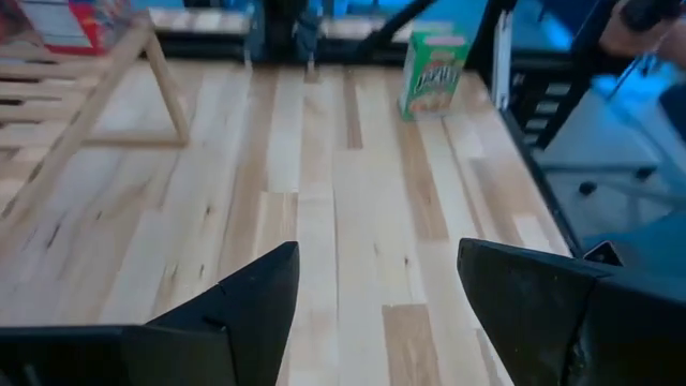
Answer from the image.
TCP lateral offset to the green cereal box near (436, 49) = Right by 4 inches
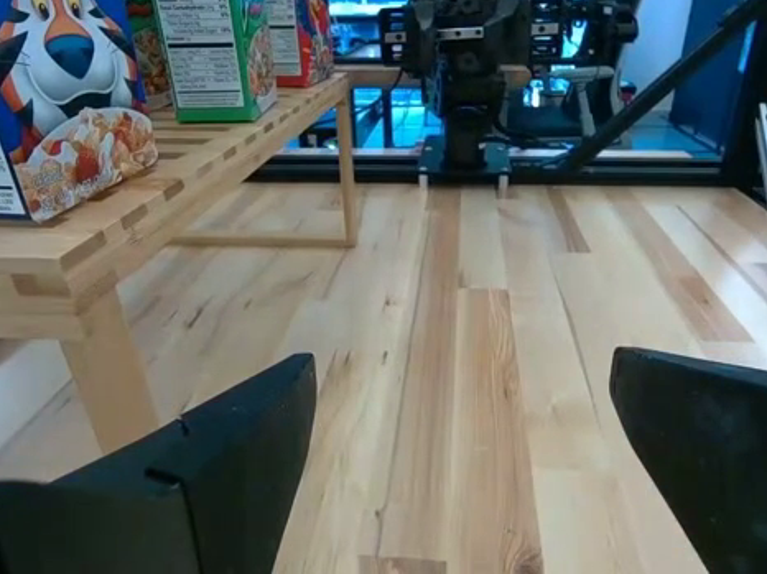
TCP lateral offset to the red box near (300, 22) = Left by 4 inches
